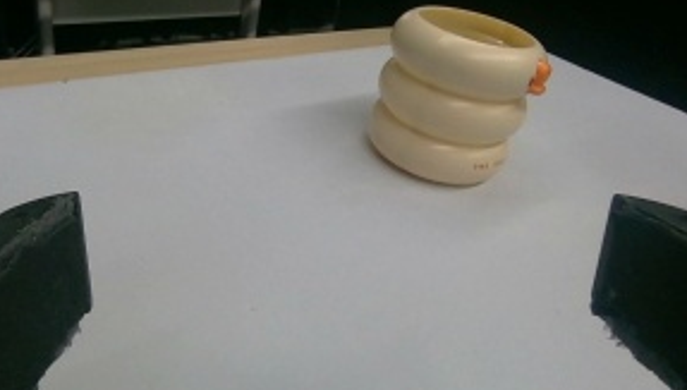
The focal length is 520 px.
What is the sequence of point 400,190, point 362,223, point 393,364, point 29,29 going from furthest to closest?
point 29,29 > point 400,190 > point 362,223 > point 393,364

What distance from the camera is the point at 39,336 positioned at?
0.069 meters

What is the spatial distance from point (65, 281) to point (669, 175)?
505 mm

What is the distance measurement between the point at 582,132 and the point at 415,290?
31.1 cm

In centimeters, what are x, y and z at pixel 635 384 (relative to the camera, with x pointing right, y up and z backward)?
(13.7, -9.0, -26.2)

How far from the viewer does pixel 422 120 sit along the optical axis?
0.341 meters

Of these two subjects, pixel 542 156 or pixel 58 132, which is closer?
pixel 58 132

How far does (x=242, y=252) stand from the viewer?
0.270 meters

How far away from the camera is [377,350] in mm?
240

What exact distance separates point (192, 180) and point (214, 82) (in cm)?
14.3

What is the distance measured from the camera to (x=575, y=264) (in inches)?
13.01

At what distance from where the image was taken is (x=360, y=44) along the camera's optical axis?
613 mm

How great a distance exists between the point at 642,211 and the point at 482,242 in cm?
24.7

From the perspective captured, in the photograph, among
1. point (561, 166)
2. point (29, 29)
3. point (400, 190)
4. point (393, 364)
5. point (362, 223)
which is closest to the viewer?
point (393, 364)

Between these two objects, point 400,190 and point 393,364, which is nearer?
point 393,364

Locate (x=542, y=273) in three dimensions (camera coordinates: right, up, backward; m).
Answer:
(0.114, -0.046, -0.315)

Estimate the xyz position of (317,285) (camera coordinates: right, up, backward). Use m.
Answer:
(-0.014, -0.046, -0.264)

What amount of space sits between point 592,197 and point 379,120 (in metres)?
0.172

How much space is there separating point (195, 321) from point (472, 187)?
0.736ft

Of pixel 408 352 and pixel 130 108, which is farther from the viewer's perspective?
pixel 130 108

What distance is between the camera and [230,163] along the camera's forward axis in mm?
333

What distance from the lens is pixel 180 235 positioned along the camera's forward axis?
0.884 feet

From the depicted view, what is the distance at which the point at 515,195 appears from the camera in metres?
0.383
